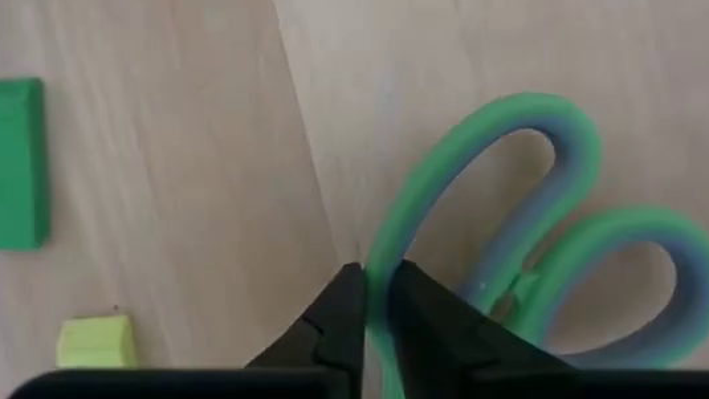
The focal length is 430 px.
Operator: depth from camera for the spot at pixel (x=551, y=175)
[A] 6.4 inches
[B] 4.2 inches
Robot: [B] 4.2 inches
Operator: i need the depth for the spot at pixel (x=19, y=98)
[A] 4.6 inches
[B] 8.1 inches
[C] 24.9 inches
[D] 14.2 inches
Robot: [A] 4.6 inches
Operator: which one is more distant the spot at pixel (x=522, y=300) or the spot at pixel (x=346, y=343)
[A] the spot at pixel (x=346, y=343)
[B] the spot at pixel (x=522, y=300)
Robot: [B] the spot at pixel (x=522, y=300)
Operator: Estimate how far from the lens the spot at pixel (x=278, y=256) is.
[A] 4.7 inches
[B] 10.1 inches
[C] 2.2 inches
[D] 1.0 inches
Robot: [A] 4.7 inches
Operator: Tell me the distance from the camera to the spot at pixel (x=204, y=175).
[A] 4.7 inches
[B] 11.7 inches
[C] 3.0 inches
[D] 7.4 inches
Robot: [A] 4.7 inches
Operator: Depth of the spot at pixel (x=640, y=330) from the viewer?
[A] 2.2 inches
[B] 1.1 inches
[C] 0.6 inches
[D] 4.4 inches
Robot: [D] 4.4 inches
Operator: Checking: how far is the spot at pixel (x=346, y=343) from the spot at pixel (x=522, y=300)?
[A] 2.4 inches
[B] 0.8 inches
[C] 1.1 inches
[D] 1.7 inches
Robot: [A] 2.4 inches
